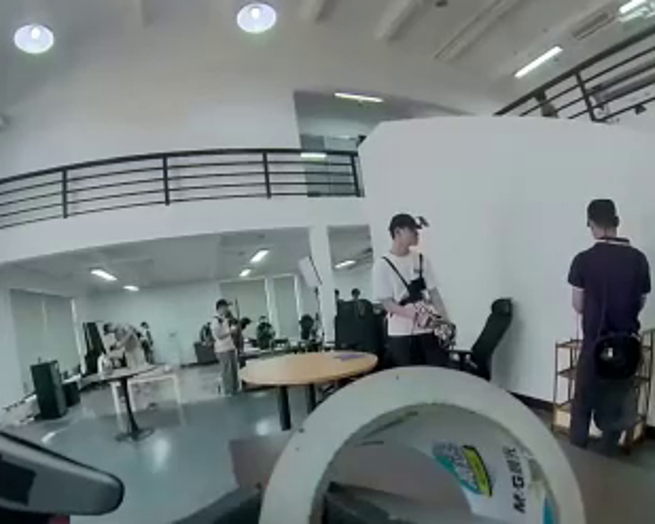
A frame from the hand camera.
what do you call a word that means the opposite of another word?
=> an antonym
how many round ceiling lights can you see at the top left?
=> there are two round ceiling lights.
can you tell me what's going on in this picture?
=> it's a wide view of a big white indoor space with a few people standing around, some tables, an upper level with a railing, and a large white ring-shaped object up close at the bottom.
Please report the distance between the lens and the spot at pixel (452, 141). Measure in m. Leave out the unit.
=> 3.62
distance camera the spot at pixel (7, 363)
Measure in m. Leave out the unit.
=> 3.72
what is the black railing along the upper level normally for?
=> it's there to keep people from falling off the edge.
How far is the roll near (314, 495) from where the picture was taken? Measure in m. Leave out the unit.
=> 0.08
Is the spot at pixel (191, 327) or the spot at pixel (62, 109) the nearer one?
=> spot at pixel (62, 109)
